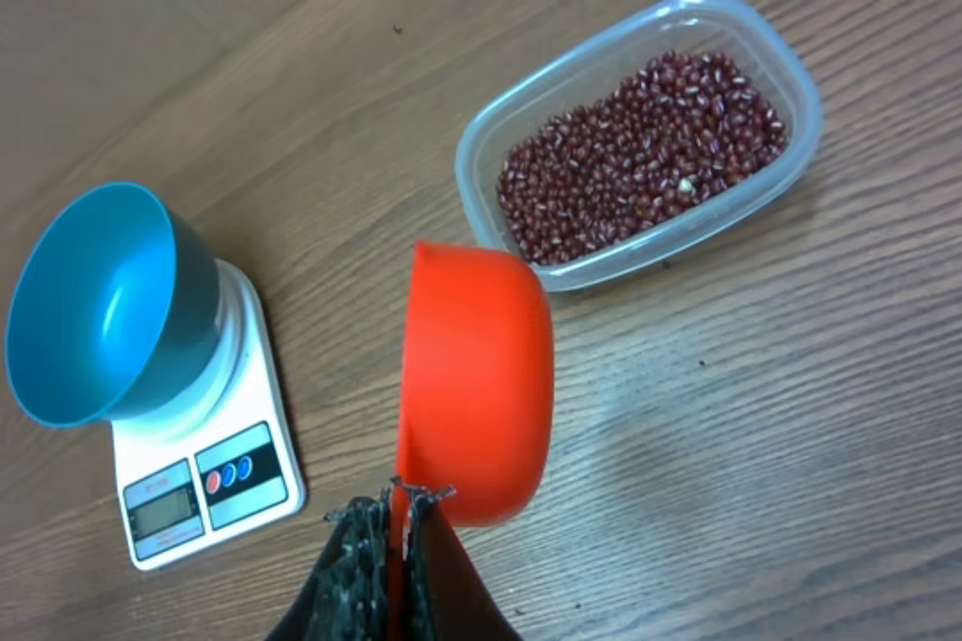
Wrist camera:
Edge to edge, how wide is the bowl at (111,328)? Just about 0.164 meters.
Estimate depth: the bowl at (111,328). 0.448 meters, roughly.
